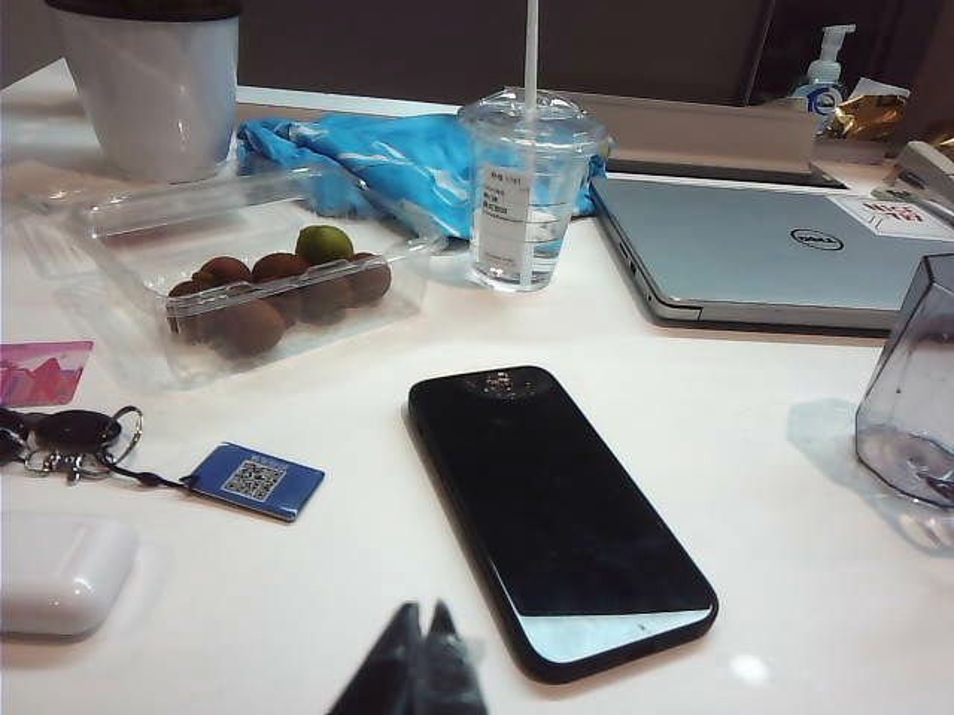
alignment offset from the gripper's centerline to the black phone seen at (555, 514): 3.5 cm right; 11.4 cm down
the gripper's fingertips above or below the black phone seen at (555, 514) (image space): below
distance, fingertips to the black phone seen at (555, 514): 19.3 cm
